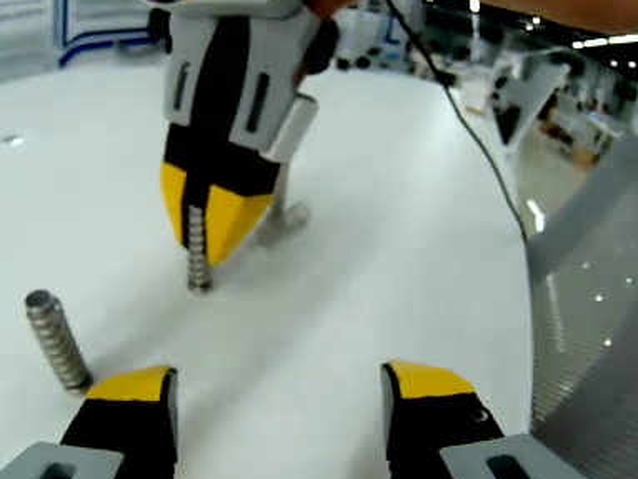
- For this image, determine the depth of pixel x=299, y=464. Reply in plain English.
- The depth is 12.9 cm.
- Checking: how far is pixel x=80, y=246 from my camera right now? Reply in plain English.
- Around 20.6 cm.
- Compute the norm of the vector from pixel x=337, y=288 to pixel x=437, y=210. Reply in plain English.
- The distance is about 17.5 cm.
- Please report the distance between the lens and pixel x=337, y=288. Reply in plain English.
- 22.7 cm, roughly.
